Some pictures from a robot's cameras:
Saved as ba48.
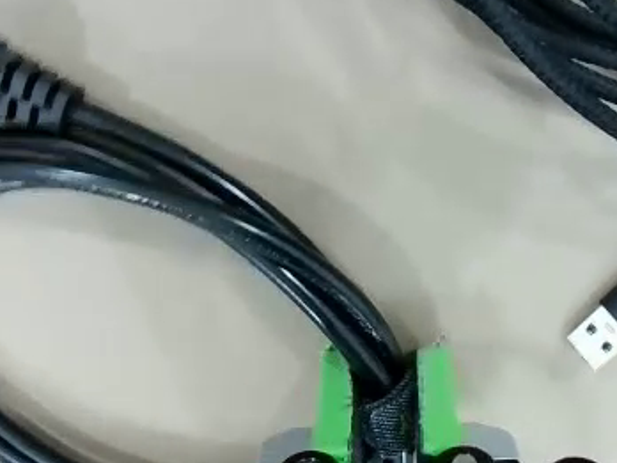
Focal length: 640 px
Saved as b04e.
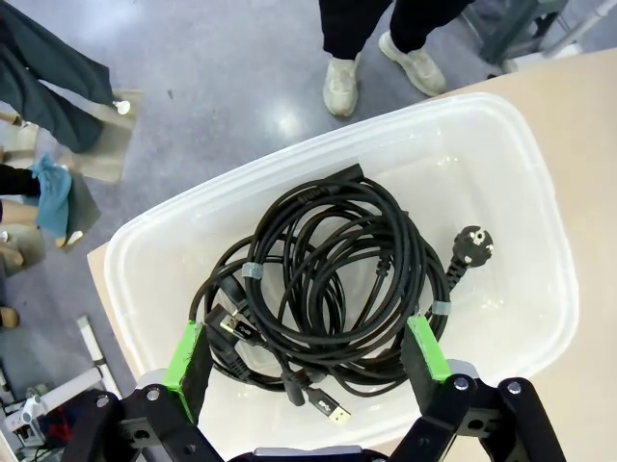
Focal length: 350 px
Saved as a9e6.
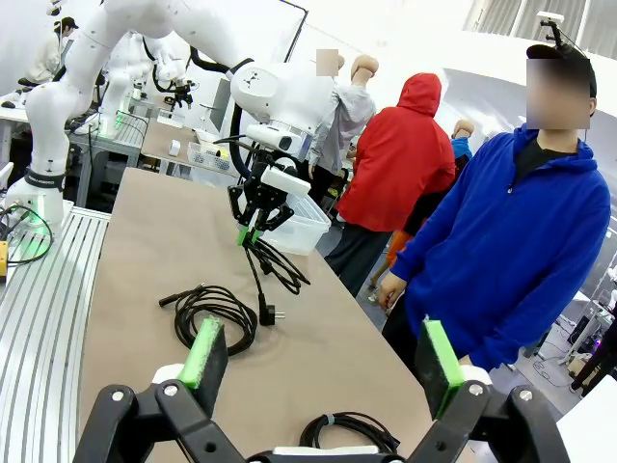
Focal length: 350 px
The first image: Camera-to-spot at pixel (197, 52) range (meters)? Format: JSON {"result_m": 0.140}
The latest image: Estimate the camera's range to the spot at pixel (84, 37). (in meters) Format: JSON {"result_m": 0.596}
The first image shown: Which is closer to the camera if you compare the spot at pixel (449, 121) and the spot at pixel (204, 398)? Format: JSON {"result": "spot at pixel (449, 121)"}
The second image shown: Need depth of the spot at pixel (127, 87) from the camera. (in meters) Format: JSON {"result_m": 1.280}
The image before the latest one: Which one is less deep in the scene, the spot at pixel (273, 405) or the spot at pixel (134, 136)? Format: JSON {"result": "spot at pixel (273, 405)"}
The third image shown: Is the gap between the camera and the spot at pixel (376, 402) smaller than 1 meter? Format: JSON {"result": true}
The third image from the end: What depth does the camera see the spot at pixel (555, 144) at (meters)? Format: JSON {"result_m": 0.137}
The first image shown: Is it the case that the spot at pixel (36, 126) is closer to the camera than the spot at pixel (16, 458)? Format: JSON {"result": true}
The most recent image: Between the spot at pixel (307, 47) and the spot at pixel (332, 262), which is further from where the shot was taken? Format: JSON {"result": "spot at pixel (307, 47)"}
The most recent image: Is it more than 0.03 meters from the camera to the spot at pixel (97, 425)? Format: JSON {"result": true}
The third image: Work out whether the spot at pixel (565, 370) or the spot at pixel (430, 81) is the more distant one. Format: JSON {"result": "spot at pixel (565, 370)"}
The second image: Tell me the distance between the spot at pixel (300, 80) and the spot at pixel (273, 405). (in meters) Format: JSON {"result_m": 1.180}
